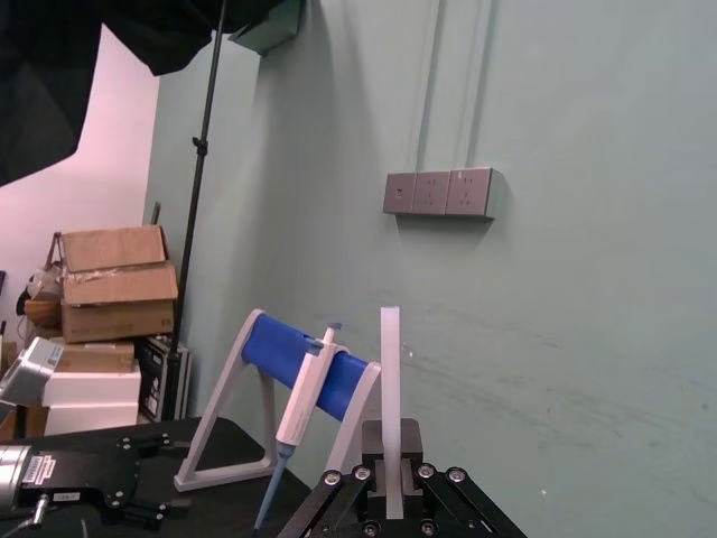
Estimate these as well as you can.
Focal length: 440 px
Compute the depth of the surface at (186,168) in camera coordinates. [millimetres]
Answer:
Estimated at 2023 millimetres.
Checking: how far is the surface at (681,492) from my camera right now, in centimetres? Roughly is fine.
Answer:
Depth: 56 centimetres.
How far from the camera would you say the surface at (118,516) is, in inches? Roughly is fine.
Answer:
Estimated at 16 inches.
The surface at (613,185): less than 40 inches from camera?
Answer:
yes
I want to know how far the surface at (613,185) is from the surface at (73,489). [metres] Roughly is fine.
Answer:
~0.77 metres
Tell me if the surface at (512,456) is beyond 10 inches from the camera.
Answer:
yes
